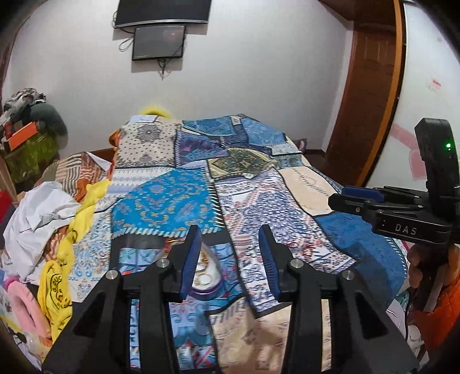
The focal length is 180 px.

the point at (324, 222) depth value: 296 mm
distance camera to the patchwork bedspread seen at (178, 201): 352 mm
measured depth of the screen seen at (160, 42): 896 mm
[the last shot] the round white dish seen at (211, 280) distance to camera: 209 mm
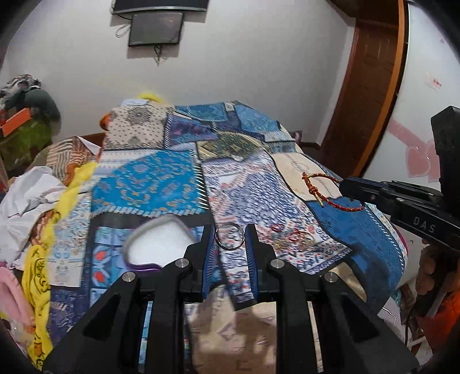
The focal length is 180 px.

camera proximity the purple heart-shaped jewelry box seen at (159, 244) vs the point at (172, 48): The purple heart-shaped jewelry box seen at (159, 244)
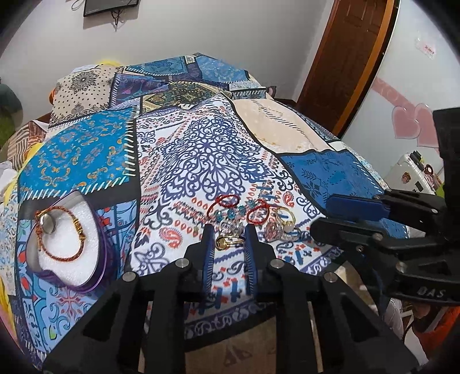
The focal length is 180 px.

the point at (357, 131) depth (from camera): 941 mm
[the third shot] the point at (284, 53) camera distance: 1433 mm
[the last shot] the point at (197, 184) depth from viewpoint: 148 mm
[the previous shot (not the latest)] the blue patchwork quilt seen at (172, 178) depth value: 336 mm
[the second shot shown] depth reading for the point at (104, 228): 212 mm
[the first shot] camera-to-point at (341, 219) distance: 311 mm
